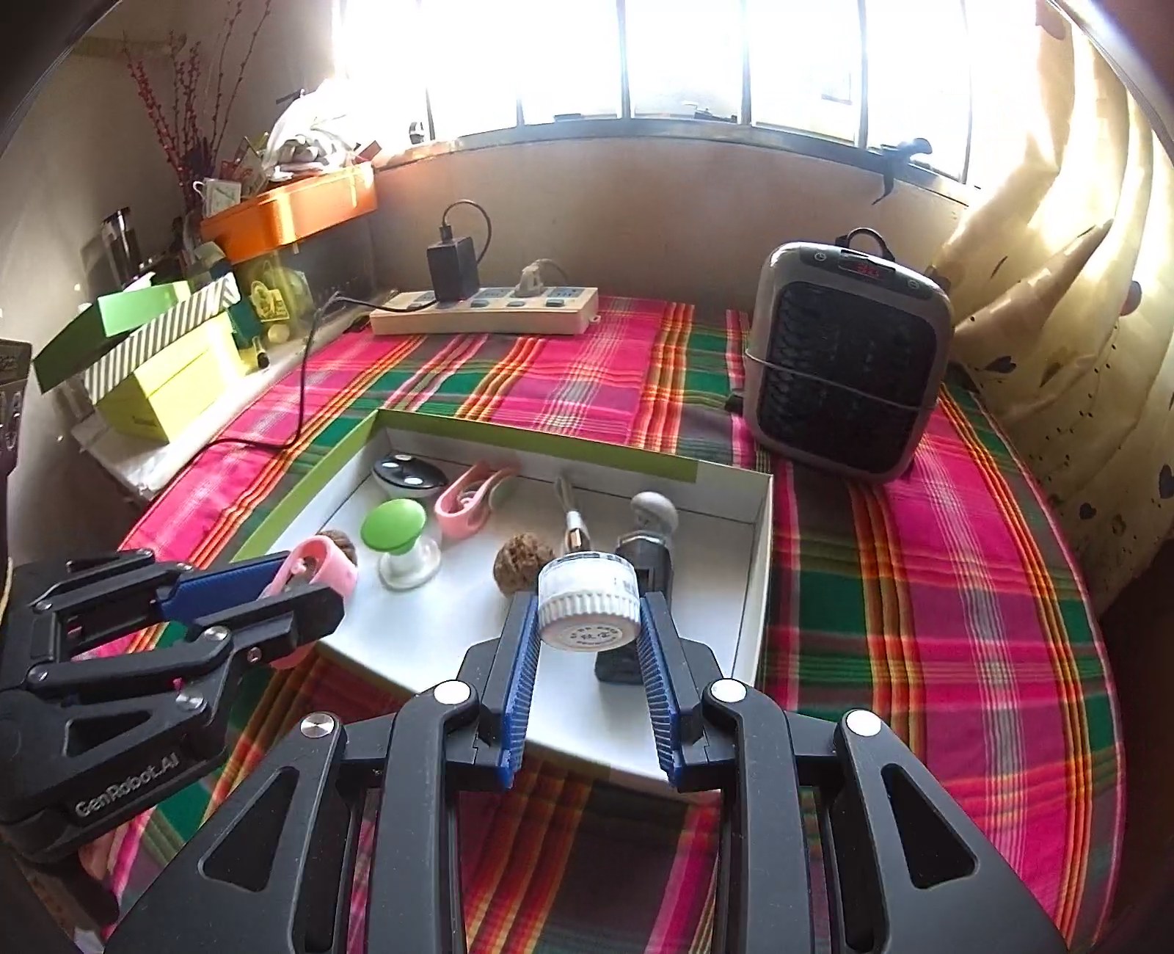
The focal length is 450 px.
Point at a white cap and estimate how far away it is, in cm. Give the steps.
Position in the image: (588, 597)
Opposite edges: (538, 601), (638, 601)
Size in the image = 638 - 538 = 100 px
Physical size ≈ 2.5 cm
Depth = focal length · physical size / size in the image = 450 · 2.5 / 100 = 11.2 cm
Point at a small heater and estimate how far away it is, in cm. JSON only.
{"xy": [850, 336], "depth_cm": 19.6}
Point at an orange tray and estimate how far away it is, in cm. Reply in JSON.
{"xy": [287, 213], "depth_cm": 37.6}
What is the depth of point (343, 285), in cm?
53.9
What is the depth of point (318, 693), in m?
0.17
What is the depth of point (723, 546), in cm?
21.7
